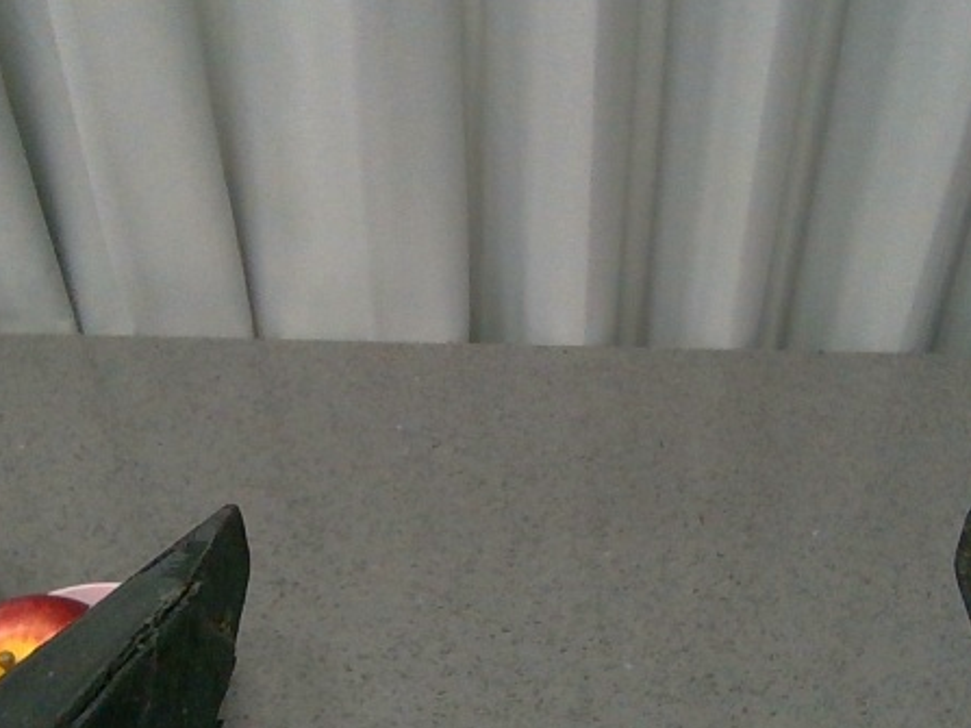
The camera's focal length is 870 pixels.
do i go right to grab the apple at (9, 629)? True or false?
False
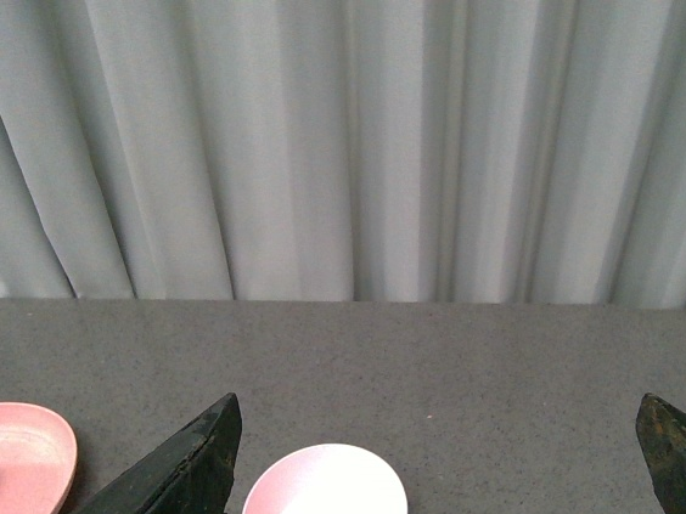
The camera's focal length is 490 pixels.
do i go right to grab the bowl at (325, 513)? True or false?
False
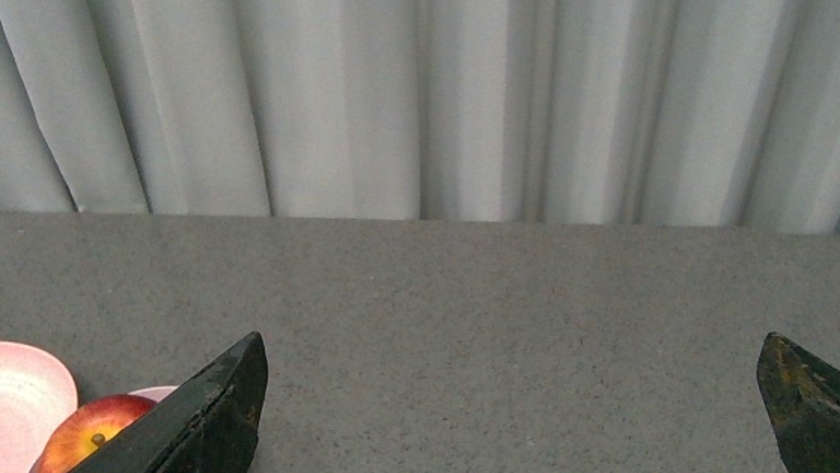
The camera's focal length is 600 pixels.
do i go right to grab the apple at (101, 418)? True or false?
False
